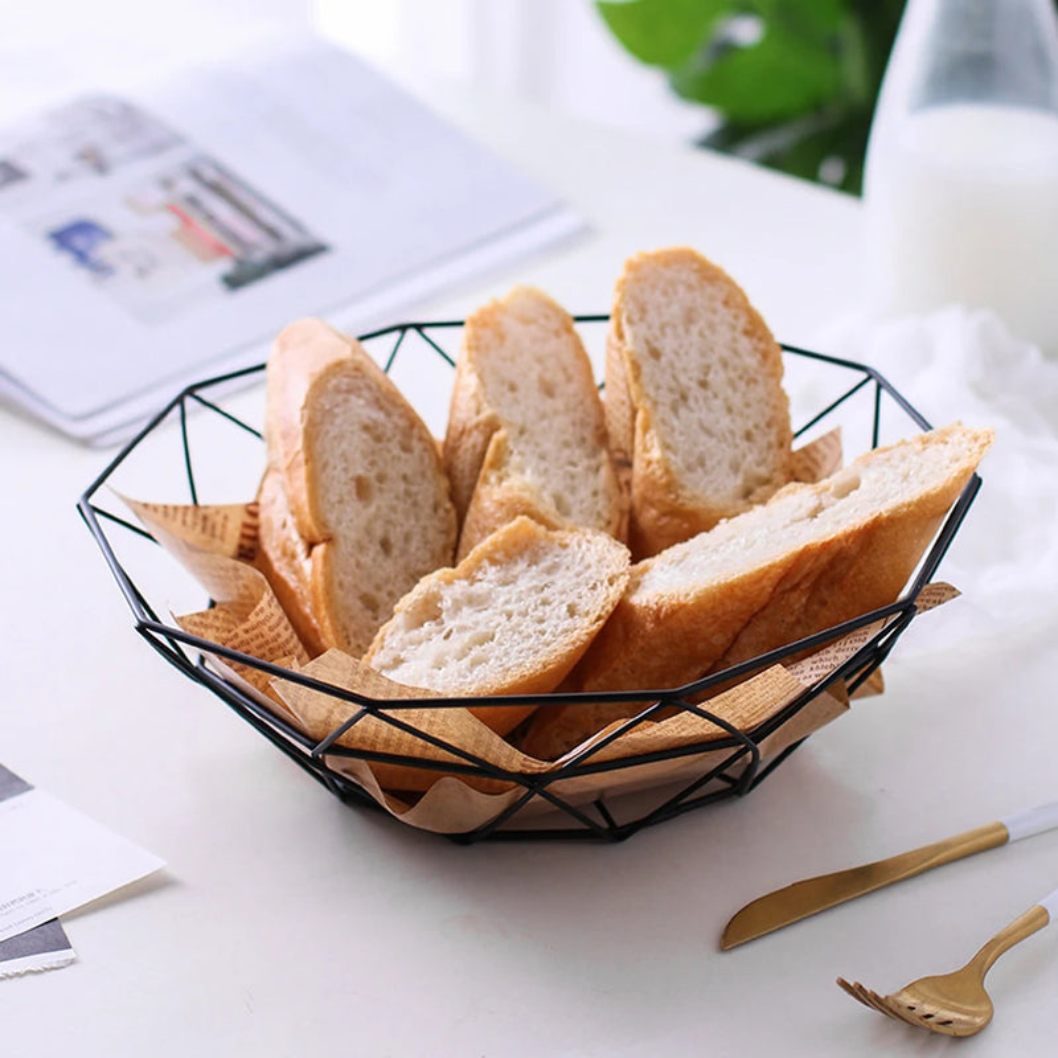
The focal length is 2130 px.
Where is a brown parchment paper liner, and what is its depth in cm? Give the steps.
Position in the image: (447, 722)
Edge pixels: (176, 616), (837, 716)
Size in pixels = √((837 − 176)² + (716 − 616)²) = 669 px
Physical size ≈ 19.4 cm
Distance from the camera = focal length × physical size / size in pixels = 2130 × 19.4 / 669 = 61.8 cm
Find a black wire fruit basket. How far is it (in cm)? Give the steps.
Position in the image: (528, 804)
Edge pixels: (105, 553), (878, 665)
Size in pixels = √((878 − 105)² + (665 − 553)²) = 781 px
Physical size ≈ 24.4 cm
Distance from the camera = focal length × physical size / size in pixels = 2130 × 24.4 / 781 = 66.5 cm
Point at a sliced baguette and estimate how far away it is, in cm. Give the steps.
Position in the image: (783, 566)
Edge pixels: (573, 685), (989, 443)
Size in pixels = √((989 − 573)² + (685 − 443)²) = 481 px
Physical size ≈ 14.6 cm
Distance from the camera = focal length × physical size / size in pixels = 2130 × 14.6 / 481 = 64.7 cm
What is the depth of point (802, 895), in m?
0.638
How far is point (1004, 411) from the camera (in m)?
0.887
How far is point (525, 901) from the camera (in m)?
0.638
